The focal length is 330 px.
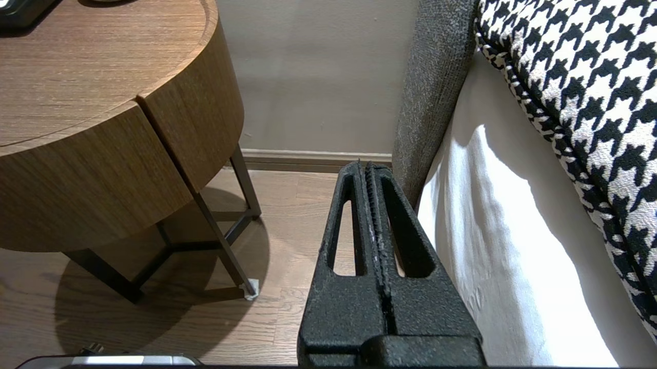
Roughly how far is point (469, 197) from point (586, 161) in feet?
0.539

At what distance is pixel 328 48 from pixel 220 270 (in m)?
0.653

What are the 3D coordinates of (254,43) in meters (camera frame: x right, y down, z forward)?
(-0.164, -0.321, 0.723)

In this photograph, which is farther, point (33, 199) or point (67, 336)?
point (67, 336)

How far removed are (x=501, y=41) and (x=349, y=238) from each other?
0.729 meters

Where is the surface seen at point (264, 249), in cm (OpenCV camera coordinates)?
(-18.7, 18.3, 95.5)

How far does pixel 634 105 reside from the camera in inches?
6.59

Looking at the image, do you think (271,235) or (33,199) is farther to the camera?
(271,235)

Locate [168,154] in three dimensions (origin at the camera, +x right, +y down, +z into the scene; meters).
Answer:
(-0.172, -0.035, 0.350)

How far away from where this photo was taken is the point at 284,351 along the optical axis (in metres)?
0.770

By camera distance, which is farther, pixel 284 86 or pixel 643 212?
pixel 284 86

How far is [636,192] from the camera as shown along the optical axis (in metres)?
0.160

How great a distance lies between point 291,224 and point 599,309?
86.2 cm

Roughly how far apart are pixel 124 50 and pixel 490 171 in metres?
0.400

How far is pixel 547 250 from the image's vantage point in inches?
9.12

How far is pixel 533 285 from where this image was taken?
235mm

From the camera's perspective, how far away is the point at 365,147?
100.1 centimetres

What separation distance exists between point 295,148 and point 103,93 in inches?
28.55

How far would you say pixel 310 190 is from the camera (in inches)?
42.53

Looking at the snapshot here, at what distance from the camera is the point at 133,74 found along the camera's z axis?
1.048 feet

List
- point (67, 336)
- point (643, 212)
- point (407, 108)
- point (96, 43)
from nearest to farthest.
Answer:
point (643, 212)
point (96, 43)
point (407, 108)
point (67, 336)

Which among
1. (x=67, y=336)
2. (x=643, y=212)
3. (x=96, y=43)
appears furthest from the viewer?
(x=67, y=336)

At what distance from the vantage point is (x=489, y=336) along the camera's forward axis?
0.917 feet
